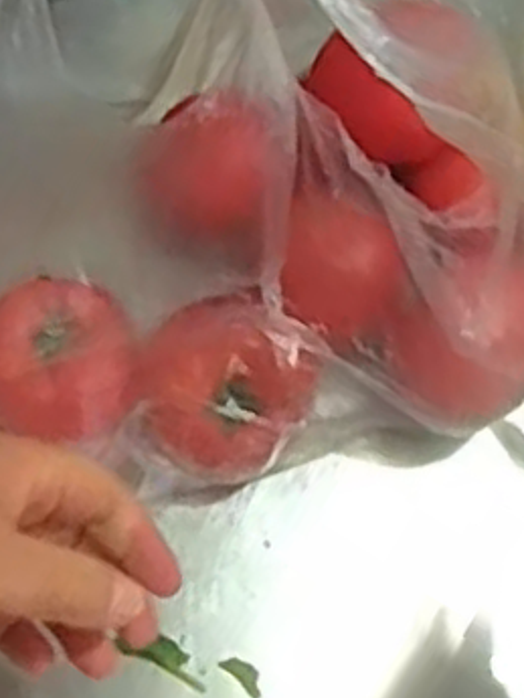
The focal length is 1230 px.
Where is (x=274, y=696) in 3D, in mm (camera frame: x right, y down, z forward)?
(6, 169, 611)

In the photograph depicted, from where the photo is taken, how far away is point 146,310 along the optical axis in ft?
1.977

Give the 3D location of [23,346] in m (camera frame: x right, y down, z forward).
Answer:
(-0.118, -0.001, 0.605)

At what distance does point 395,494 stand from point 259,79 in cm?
25.2

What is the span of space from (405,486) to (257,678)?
0.125 m

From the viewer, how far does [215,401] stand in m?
0.580

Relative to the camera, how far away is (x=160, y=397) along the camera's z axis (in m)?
0.582

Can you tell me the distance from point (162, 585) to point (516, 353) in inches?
8.87

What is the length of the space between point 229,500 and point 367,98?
0.716 ft

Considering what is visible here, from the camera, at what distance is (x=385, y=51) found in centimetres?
42.2

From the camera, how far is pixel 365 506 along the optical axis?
0.649m

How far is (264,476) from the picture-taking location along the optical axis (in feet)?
2.103

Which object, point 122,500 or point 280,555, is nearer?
point 122,500

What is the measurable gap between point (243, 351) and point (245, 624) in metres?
0.142

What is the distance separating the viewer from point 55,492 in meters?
0.407

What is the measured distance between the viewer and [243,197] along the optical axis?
0.578 m

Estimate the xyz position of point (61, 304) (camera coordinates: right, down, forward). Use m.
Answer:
(-0.099, -0.022, 0.605)

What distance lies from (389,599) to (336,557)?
3.4 cm

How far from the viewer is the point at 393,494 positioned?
25.70 inches
